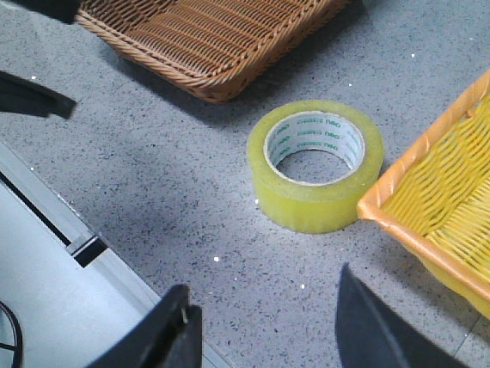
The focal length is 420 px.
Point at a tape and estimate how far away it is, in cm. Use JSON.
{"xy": [330, 126], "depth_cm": 37.7}
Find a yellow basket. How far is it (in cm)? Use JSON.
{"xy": [456, 199], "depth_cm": 33.4}
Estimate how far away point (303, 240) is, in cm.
35.2
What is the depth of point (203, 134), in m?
0.430
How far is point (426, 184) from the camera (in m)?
0.307
